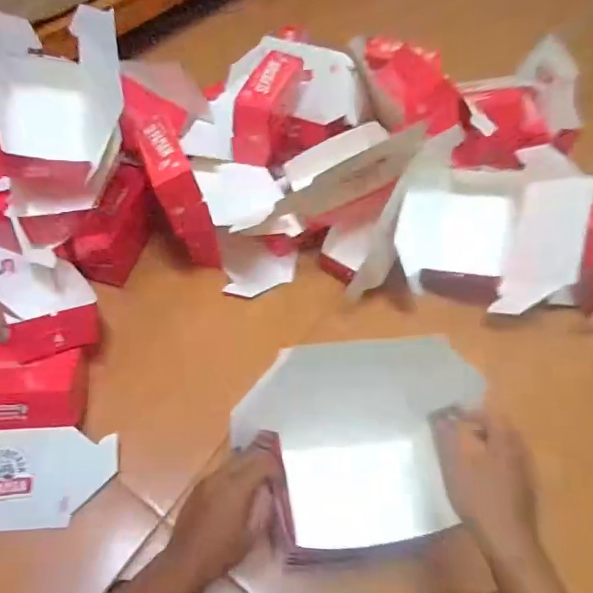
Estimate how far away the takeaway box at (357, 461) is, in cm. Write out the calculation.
Endpoints: (236, 405), (478, 405)
Real span ≈ 28.0 cm
Apparent span = 478 - 236 = 242 px
Focal length ≈ 480 px
Depth = focal length × real span / apparent span = 480 × 28.0 / 242 = 55.5 cm
